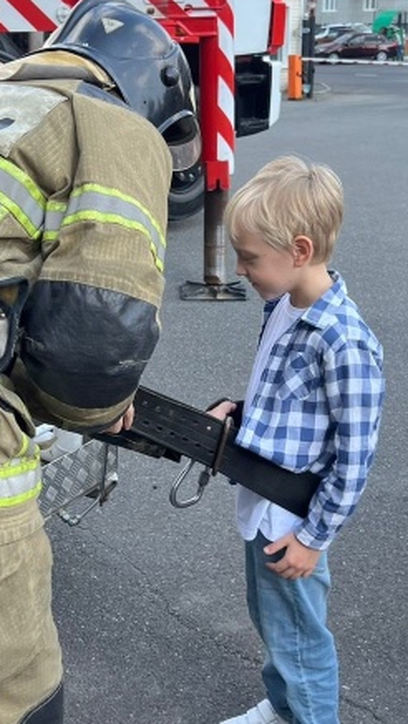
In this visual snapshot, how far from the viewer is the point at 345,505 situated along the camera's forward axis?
2.06 meters

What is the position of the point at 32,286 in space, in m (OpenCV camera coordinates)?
(-0.25, -0.11, 1.44)

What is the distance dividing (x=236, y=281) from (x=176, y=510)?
3.08 m

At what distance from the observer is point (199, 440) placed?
2.06m

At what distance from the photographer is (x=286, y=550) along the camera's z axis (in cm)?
214

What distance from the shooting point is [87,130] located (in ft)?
4.65

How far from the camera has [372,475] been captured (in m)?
3.91

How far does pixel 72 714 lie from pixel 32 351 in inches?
59.5

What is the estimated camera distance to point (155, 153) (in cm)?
151

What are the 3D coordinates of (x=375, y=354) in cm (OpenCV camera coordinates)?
(34, -2, 203)

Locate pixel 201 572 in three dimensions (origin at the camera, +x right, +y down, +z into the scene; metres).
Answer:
(-0.01, 0.68, 3.27)

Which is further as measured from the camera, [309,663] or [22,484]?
[309,663]

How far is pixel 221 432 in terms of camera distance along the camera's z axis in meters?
2.07

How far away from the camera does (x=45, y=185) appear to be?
1.44m

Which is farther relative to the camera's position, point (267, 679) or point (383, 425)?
point (383, 425)

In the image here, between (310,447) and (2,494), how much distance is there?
0.79 meters

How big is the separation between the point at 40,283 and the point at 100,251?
104 mm

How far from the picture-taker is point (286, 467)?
2095 mm

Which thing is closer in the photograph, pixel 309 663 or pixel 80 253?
pixel 80 253

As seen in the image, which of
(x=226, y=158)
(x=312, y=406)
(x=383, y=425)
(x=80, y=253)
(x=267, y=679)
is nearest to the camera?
(x=80, y=253)

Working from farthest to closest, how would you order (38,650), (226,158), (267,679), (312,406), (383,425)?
(226,158), (383,425), (267,679), (312,406), (38,650)

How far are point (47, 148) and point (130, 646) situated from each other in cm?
185

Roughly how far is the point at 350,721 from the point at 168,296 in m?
3.96
